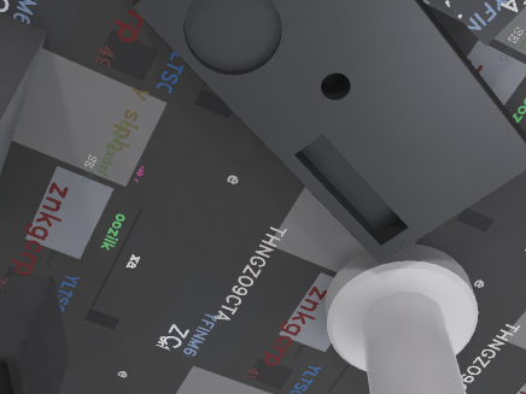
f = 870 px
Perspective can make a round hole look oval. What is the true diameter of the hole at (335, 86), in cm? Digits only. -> 1.4
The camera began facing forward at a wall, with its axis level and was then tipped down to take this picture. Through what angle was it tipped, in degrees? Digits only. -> 57
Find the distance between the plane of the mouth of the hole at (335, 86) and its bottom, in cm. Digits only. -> 1.6
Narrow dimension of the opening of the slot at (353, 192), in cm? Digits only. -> 1.8
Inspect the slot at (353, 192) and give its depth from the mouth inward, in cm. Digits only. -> 1.3
